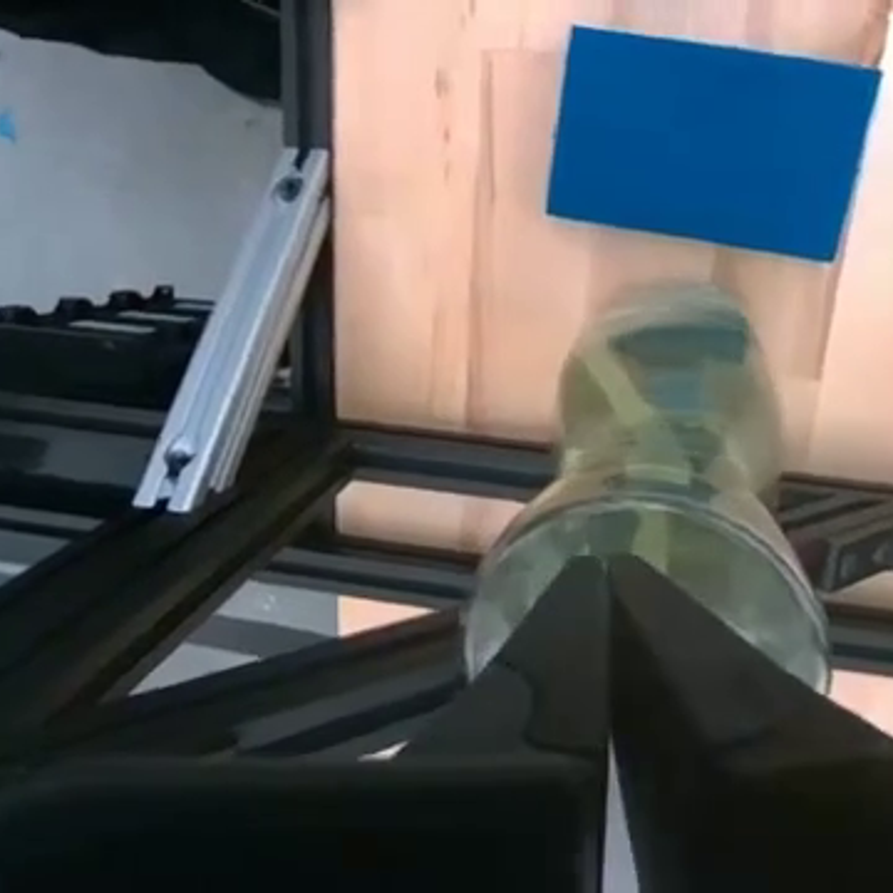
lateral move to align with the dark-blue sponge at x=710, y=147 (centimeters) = right: 5
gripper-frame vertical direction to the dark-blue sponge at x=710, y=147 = up
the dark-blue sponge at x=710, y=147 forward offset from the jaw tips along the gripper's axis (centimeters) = 20
